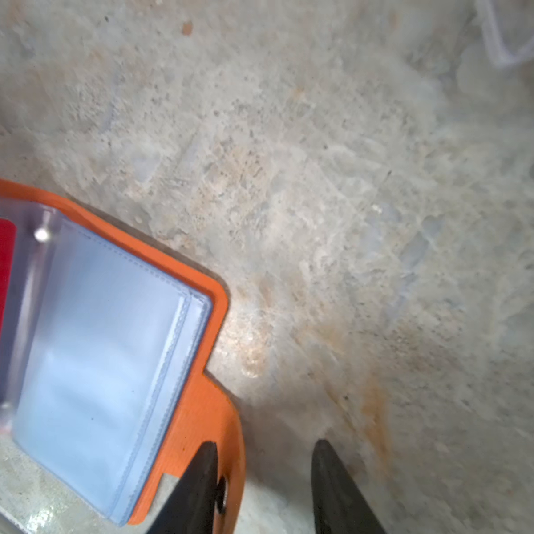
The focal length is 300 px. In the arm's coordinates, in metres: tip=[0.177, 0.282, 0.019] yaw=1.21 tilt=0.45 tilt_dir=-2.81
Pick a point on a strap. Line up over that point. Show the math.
Strap: at (213, 416)
Going straight down, the gripper lands at: (264, 443)
Gap right in the image ≈ -0.018 m
Gap up in the image ≈ 0.007 m
Image right, in the arm's axes = (cos(yaw), sin(yaw)) = (cos(1.21), sin(1.21)) = (0.353, 0.936)
Image up, in the arm's axes = (-sin(yaw), cos(yaw)) = (-0.936, 0.353)
Move = gap right × image right + gap up × image up = -0.018 × (0.353, 0.936) + 0.007 × (-0.936, 0.353) = (-0.013, -0.014) m
Target = tip + move = (0.177, 0.282) + (-0.013, -0.014) = (0.164, 0.268) m
Length of the move = √((-0.013)² + (-0.014)²) = 0.019 m
Lined up before moving (within 0.02 m)? 0.019 < 0.02, so yes
